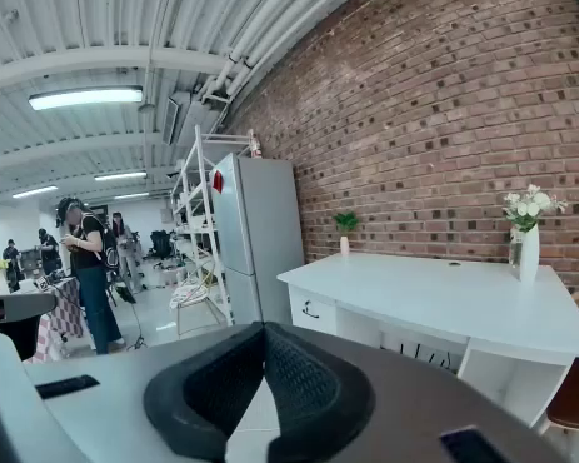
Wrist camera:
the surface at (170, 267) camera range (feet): 11.1
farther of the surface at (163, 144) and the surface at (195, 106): surface at (163, 144)
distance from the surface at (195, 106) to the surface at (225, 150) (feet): 2.8
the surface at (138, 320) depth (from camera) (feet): 5.8
